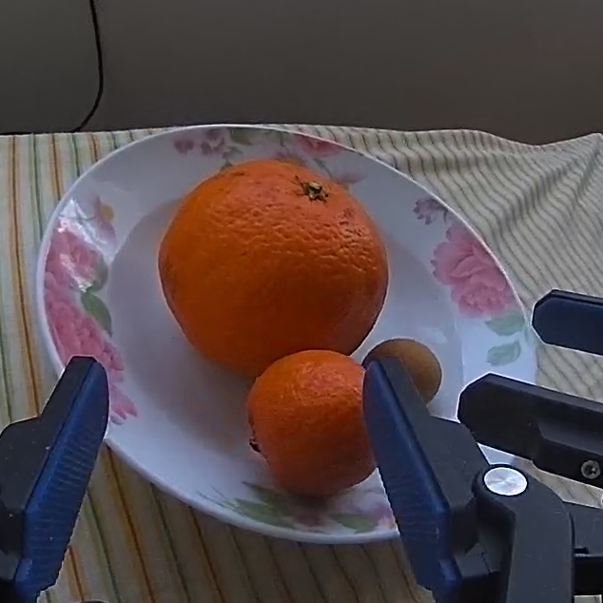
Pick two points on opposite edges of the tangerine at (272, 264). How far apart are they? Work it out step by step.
True size ≈ 6.9 cm
Endpoints: (163, 292), (379, 237)
Apparent size = √((379 - 163)² + (292 - 237)²) = 223 px
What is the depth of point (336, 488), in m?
0.139
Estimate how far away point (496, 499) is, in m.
0.068
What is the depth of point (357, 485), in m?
0.142
